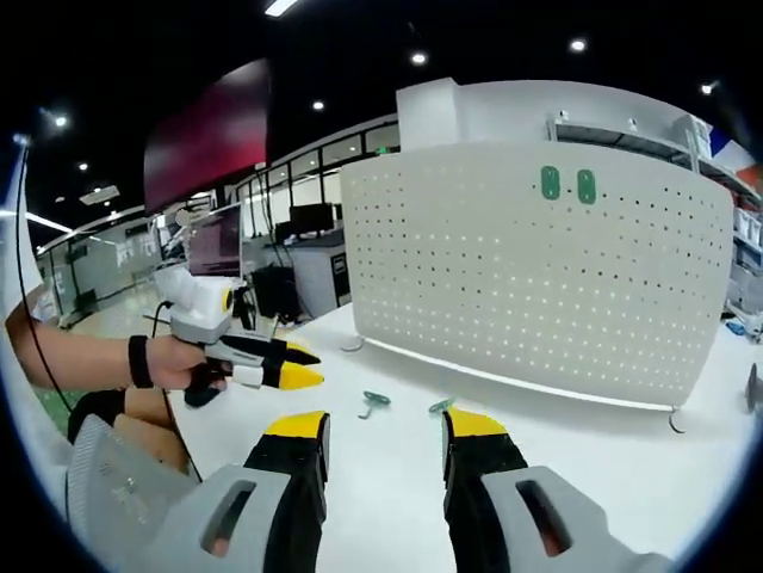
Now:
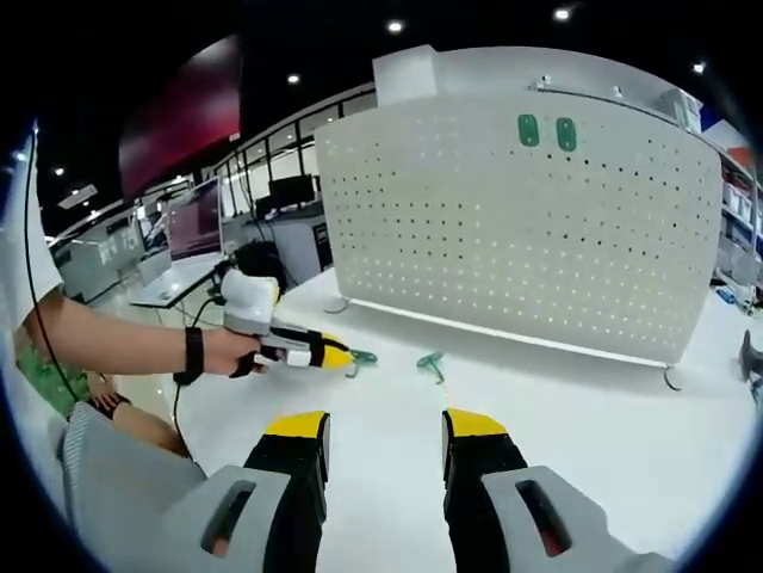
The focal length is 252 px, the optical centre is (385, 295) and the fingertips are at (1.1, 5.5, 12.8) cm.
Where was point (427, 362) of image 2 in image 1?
[439, 407]
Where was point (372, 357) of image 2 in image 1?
[385, 400]
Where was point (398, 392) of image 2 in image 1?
[409, 434]
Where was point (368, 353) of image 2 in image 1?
[382, 396]
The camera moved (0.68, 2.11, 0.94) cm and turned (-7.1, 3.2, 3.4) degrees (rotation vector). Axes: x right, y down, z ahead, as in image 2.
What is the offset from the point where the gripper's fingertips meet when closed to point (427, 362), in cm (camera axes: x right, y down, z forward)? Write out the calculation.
Same point in image 1: (439, 407)
Lens distortion: small
With the camera's turn undone = (439, 407) rotated by (7.1, -3.2, -3.4) degrees = (428, 368)
Disparity in y = 368 - 362 = 6 px, too small to triangulate
Estimated depth ≈ 34.1 cm
Right of the camera ≈ 5.9 cm
Down from the camera ≈ 9.4 cm
Offset = (right, down, depth) - fingertips = (5.9, 9.4, 34.1) - (1.1, 5.5, 12.8) = (4.8, 3.9, 21.3) cm
Would closing now pinch that exact spot? no
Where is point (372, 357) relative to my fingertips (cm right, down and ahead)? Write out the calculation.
Same point in image 1: (385, 400)
Lens distortion: small
With the camera's turn undone = (385, 400) rotated by (7.1, -3.2, -3.4) degrees = (376, 365)
Disparity in y = 365 - 357 = 8 px, too small to triangulate
Estimated depth ≈ 36.5 cm
Right of the camera ≈ -1.9 cm
Down from the camera ≈ 9.2 cm
Offset = (right, down, depth) - fingertips = (-1.9, 9.2, 36.5) - (1.1, 5.5, 12.8) = (-3.0, 3.7, 23.7) cm
Would closing now pinch that exact spot? no
